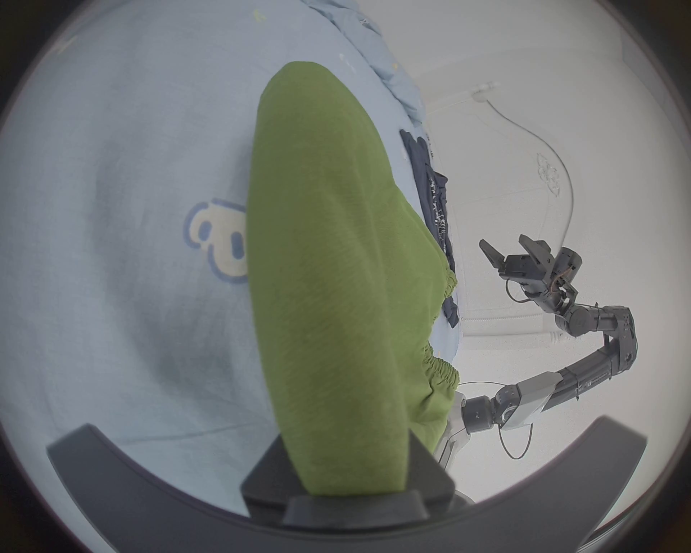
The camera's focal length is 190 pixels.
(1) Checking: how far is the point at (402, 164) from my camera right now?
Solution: Maybe 34.8 centimetres.
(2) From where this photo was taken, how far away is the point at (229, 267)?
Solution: 8.1 centimetres.
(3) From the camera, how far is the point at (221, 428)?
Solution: 6.3 centimetres from the camera.
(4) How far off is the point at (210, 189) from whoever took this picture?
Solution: That's 7.4 centimetres.
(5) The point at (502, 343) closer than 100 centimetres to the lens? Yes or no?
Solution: yes
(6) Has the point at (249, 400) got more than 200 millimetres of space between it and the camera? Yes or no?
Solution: no
